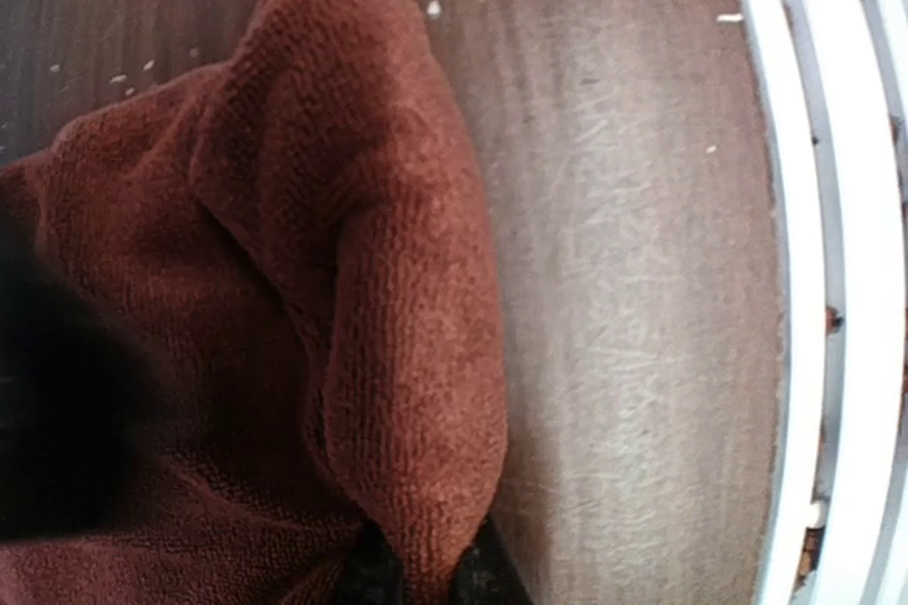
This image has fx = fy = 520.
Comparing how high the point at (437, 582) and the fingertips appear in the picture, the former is lower.
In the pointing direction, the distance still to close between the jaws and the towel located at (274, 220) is 17 millimeters.
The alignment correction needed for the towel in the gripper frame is 26 millimeters left and 55 millimeters up.
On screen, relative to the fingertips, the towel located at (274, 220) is higher.
